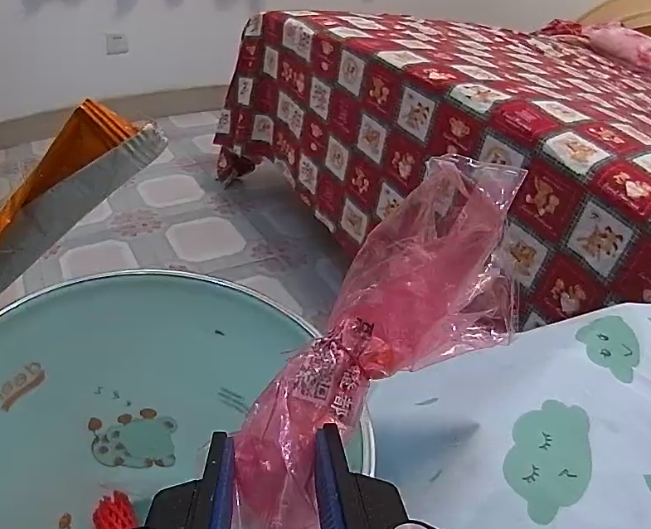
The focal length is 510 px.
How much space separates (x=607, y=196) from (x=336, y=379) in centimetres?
58.6

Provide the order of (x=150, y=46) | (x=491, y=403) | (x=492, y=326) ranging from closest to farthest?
(x=492, y=326) → (x=491, y=403) → (x=150, y=46)

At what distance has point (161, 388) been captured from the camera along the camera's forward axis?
331 millimetres

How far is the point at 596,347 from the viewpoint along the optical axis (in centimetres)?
27.2

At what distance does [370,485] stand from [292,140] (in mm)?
1214

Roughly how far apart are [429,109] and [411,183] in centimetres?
14.4

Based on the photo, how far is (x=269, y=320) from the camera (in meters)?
0.283

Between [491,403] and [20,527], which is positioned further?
[20,527]

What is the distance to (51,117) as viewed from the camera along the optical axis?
5.933 feet

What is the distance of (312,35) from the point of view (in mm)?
1054

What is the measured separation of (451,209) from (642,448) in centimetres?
17.9

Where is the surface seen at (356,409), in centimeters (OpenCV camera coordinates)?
(0.9, 3.8, 13.3)

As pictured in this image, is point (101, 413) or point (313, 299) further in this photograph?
point (313, 299)

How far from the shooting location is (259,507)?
11.7 centimetres

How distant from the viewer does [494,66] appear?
0.975m

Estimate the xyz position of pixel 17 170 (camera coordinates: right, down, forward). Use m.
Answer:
(-1.099, -0.370, 1.598)

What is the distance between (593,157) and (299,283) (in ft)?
2.665

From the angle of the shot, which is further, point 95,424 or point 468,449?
point 95,424

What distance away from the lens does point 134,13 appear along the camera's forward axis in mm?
1774

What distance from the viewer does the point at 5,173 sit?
61.94 inches

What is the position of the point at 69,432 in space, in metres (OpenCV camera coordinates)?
(-0.177, 0.115, 0.311)

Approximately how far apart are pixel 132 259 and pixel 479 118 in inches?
36.75

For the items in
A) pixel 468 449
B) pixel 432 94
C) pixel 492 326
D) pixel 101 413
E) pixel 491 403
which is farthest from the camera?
pixel 432 94
